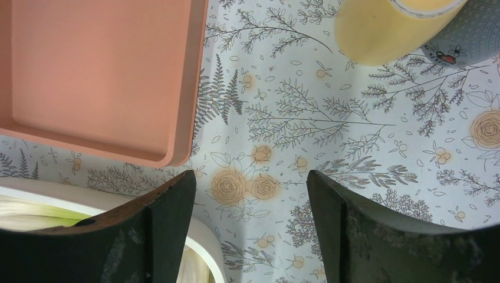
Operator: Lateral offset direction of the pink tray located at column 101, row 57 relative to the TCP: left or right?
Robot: Left.
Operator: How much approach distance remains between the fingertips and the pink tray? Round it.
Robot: Roughly 17 cm.
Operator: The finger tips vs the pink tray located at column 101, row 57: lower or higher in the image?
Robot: Lower.
